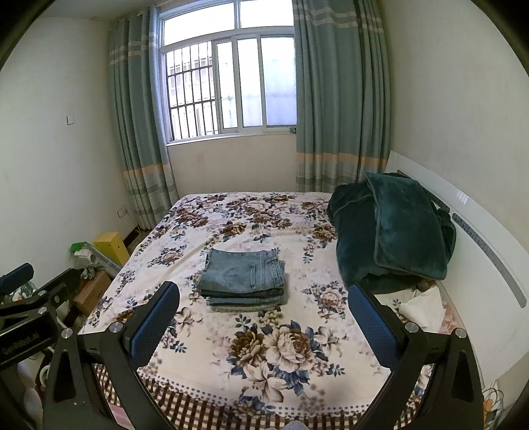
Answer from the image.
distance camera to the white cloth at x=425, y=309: 59.3 centimetres
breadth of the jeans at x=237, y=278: 31.2 centimetres
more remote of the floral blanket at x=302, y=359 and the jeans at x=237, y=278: The jeans
